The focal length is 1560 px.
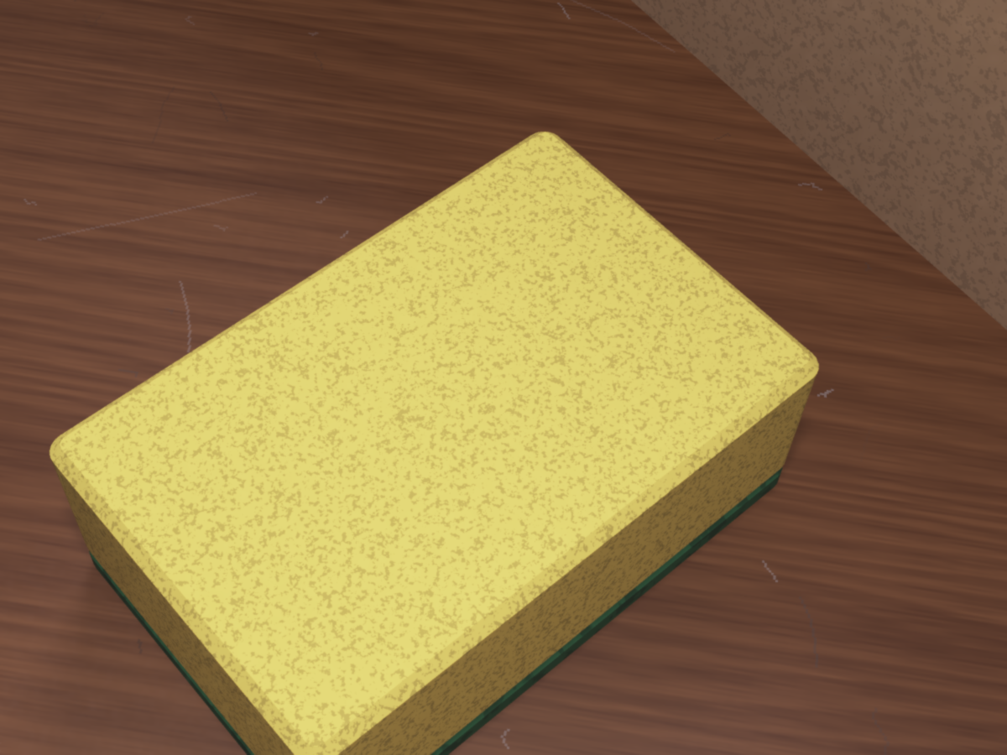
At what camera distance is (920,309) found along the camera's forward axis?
1.043 feet

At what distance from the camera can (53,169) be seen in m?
0.331

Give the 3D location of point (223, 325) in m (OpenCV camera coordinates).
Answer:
(-0.056, -0.010, 0.310)

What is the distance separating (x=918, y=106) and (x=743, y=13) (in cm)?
4.9

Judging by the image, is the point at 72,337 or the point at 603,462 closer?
the point at 603,462

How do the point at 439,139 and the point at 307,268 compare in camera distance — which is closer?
the point at 307,268

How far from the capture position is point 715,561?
284 millimetres

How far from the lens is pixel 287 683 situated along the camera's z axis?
0.226 metres

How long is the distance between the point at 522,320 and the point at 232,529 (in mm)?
61

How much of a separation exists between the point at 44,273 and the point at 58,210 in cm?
1.6

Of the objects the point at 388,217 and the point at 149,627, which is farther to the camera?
the point at 388,217

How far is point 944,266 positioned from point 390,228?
121mm

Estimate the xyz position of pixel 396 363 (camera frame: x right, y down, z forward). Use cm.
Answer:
(-1.8, -0.2, 25.8)

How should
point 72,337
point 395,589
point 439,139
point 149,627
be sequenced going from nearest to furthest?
point 395,589 → point 149,627 → point 72,337 → point 439,139

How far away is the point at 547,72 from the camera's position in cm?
35.1

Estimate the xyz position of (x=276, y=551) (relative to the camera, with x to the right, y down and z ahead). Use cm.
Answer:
(-3.5, 2.7, 23.8)

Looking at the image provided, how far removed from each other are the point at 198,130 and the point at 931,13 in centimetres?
15.4

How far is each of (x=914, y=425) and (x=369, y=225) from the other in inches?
4.62

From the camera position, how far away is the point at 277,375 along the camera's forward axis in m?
0.256

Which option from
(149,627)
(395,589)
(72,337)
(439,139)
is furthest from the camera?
(439,139)

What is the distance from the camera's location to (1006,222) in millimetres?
300

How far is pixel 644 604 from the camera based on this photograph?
279 millimetres

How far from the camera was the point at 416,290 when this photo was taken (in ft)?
0.873
